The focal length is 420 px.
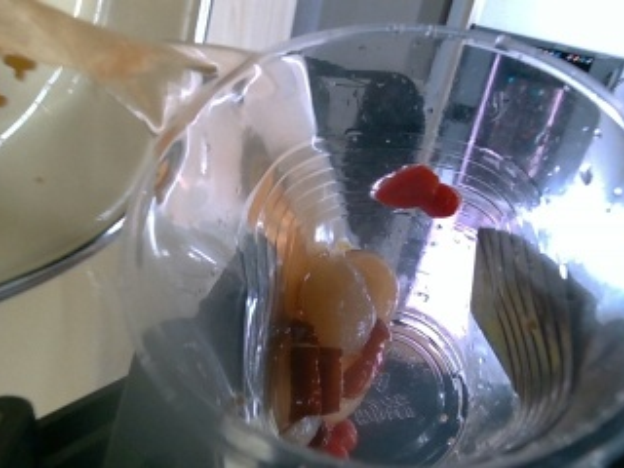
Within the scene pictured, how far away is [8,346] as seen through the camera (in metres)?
0.250

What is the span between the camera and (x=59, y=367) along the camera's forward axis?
28.7cm

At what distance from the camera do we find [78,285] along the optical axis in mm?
281

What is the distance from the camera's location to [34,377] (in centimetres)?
27.3

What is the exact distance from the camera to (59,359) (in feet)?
0.937

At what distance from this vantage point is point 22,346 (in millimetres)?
258
